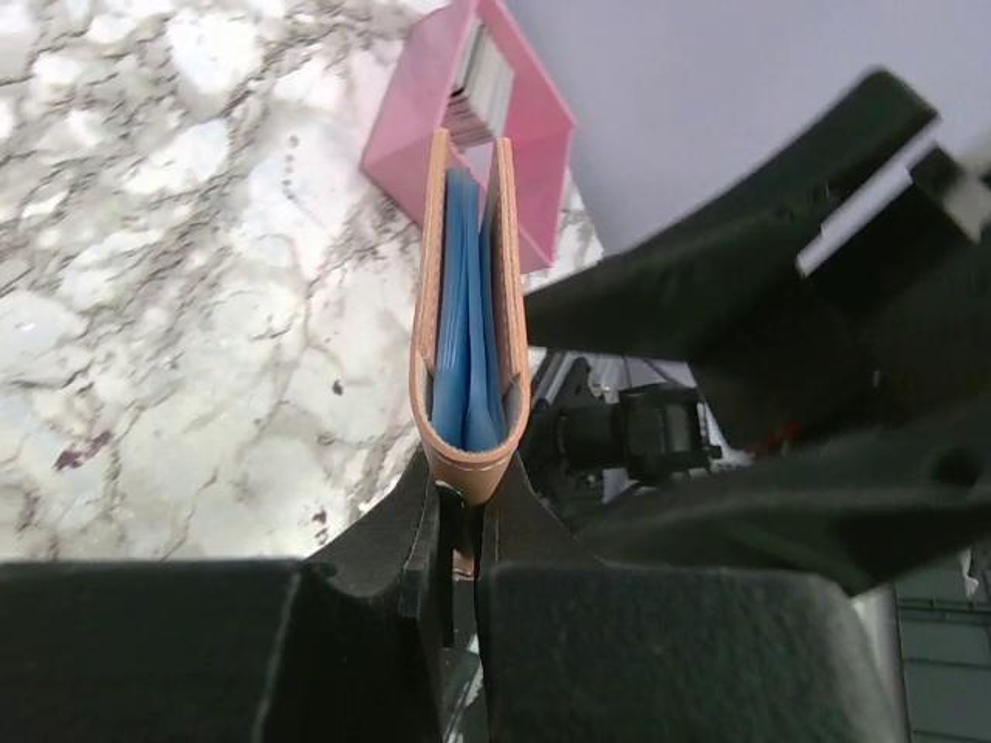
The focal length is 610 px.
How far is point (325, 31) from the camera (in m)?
0.41
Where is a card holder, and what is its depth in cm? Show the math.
Position in the image: (469, 367)
Opposite edges: (415, 317), (522, 317)
Apparent size = 522 - 415 = 107 px
Physical size: about 1.9 cm
Depth = focal length * physical size / apparent size = 610 * 1.9 / 107 = 10.8 cm
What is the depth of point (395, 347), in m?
0.43
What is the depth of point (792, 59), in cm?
58.6
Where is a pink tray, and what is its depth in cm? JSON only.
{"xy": [538, 123], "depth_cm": 55.2}
